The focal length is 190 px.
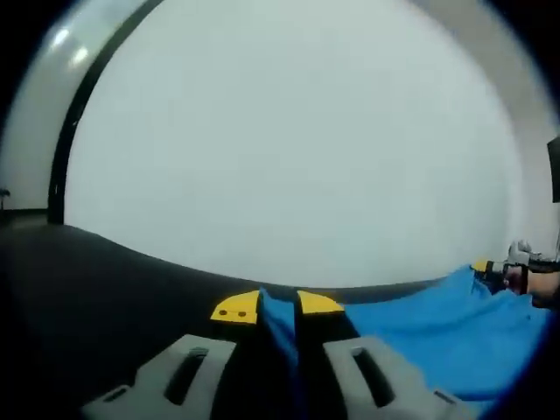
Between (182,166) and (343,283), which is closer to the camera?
(182,166)

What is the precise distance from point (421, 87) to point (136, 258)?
29.83 inches

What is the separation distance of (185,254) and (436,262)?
560 millimetres

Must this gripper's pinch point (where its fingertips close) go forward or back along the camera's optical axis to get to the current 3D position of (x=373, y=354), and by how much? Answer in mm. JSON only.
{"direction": "back", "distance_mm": 81}

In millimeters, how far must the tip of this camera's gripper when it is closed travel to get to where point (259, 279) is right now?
180

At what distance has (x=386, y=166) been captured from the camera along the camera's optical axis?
30.6 centimetres

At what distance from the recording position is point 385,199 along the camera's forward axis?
1.013 feet

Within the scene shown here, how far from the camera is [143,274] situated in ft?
0.636

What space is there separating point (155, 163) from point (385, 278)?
486 millimetres

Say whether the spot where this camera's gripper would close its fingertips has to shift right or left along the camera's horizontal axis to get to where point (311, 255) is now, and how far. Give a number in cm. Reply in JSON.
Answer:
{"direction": "right", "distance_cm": 4.7}

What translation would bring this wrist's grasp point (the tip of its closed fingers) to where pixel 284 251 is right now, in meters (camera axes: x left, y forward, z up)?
(-0.004, 0.167, -0.016)

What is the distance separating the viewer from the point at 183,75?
0.252 m

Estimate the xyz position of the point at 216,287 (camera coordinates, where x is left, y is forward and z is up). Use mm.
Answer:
(95, 232, -108)

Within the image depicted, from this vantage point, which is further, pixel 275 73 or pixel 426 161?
pixel 426 161

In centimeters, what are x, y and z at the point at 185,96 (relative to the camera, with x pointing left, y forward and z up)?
(18.1, 25.7, 20.8)

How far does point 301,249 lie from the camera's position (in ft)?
0.965

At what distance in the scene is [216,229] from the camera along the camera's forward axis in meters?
0.277

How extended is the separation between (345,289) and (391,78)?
485mm

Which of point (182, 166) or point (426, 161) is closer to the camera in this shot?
point (182, 166)

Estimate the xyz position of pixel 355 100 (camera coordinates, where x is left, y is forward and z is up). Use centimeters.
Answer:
(-13.9, 29.5, 21.3)

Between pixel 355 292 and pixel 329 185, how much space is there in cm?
20.1

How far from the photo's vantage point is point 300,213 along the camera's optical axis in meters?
0.291

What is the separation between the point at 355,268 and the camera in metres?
0.308

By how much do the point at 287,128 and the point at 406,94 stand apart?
1.080 feet

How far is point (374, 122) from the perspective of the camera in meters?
0.301
